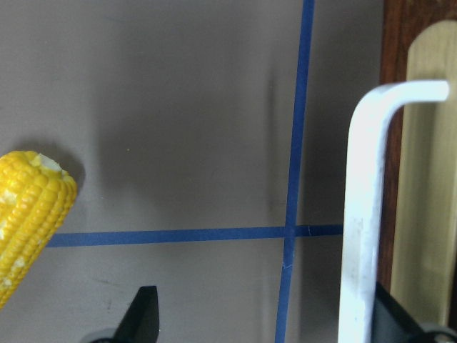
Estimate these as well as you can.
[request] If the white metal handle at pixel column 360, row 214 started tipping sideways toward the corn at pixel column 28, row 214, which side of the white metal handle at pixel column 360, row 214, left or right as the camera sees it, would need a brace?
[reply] left
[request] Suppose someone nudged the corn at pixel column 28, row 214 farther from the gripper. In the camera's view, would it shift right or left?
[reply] left
